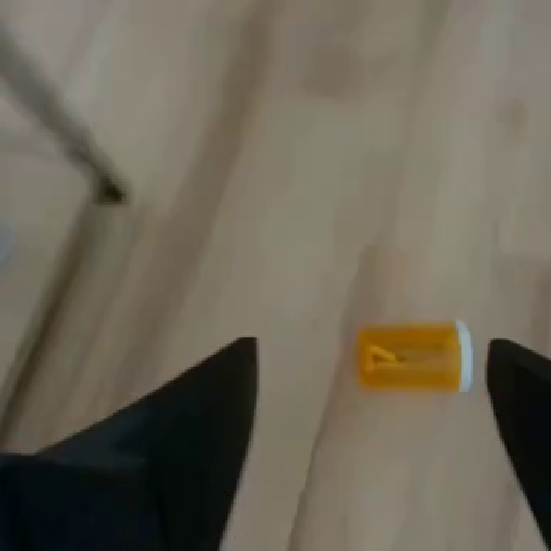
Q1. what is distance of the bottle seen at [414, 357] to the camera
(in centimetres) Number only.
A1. 30.9

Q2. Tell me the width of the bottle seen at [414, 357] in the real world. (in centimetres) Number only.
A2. 4.2

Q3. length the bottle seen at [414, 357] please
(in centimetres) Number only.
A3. 7.3

